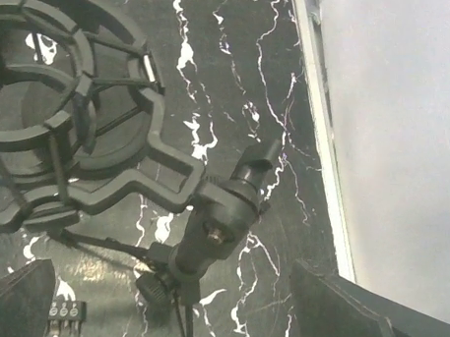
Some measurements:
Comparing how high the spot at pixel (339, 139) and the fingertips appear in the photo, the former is higher.
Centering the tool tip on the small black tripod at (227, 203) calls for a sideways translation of 0.7 inches right.
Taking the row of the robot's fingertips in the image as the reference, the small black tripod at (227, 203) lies above it.
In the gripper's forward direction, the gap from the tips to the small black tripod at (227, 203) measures 0.3 inches.
